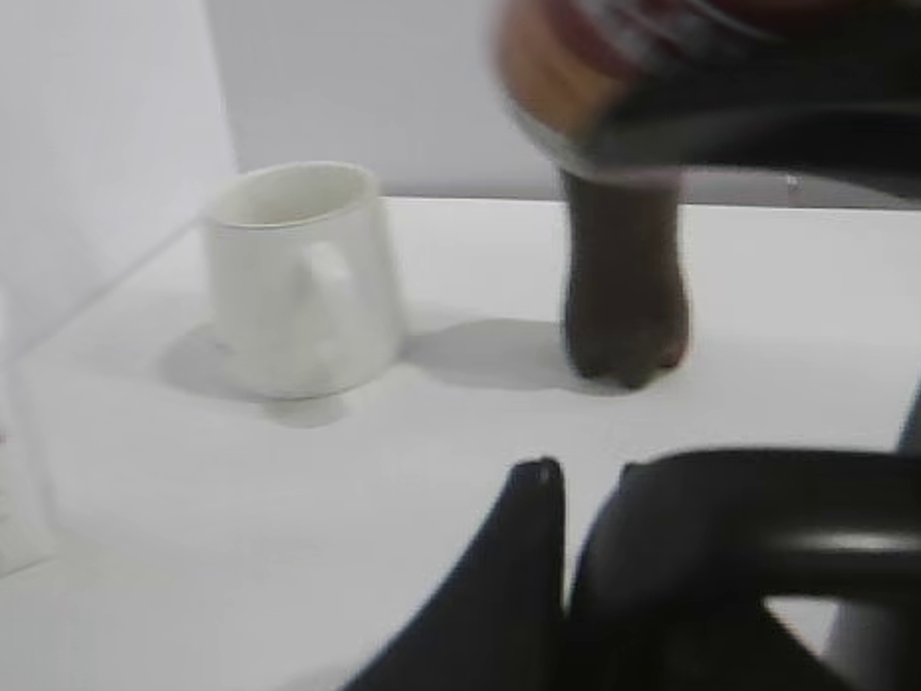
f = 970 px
1. width check, the white mug vs 0.058 metres: is it wider
(yes/no)
yes
2. Give the depth of the white mug relative to the camera. I need it in meters.
0.426
3. need distance the white mug at pixel (308, 276) to the handle at pixel (822, 523)
I need it in meters.
0.377
